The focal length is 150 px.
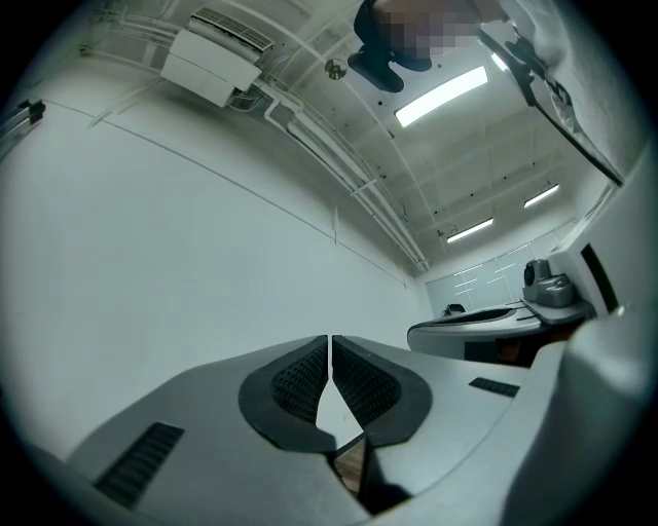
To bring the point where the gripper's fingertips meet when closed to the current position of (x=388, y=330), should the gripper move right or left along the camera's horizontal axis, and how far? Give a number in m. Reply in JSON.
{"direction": "right", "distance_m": 0.885}

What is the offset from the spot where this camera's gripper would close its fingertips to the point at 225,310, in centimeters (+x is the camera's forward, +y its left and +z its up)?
(65.4, 58.1, -22.1)

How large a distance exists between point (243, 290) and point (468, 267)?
16.964 ft

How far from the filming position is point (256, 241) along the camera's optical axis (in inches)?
42.24

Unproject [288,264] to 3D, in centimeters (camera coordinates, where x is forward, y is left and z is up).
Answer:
(122.0, 31.3, -1.7)

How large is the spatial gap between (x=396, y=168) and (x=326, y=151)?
1.85 m

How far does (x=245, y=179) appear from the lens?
1.16m

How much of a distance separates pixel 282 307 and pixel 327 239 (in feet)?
3.15

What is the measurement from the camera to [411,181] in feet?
9.23

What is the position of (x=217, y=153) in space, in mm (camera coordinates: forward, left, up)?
(1005, 945, 939)

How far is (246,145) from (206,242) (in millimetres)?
1216

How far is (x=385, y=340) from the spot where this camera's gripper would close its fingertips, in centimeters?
222.6

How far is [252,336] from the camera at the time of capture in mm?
821

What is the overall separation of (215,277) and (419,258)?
4207mm

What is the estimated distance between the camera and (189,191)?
779 millimetres

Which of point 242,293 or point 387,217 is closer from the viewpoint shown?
point 242,293

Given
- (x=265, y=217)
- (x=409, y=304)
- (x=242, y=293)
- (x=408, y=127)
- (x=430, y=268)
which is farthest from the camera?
(x=430, y=268)

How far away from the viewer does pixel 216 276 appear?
78.7 cm

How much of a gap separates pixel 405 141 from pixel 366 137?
754mm

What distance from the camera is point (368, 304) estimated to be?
75.47 inches

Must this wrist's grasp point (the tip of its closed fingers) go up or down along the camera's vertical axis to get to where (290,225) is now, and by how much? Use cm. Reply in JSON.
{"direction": "up", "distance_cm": 39.5}

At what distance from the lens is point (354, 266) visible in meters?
1.99

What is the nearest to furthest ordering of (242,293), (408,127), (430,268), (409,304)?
1. (242,293)
2. (408,127)
3. (409,304)
4. (430,268)

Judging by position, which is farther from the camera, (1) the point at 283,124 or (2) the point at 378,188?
(2) the point at 378,188

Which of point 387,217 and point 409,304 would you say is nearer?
point 387,217

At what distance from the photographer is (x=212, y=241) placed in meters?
0.83

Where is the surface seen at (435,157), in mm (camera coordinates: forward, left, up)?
(2275, -2063, 2007)
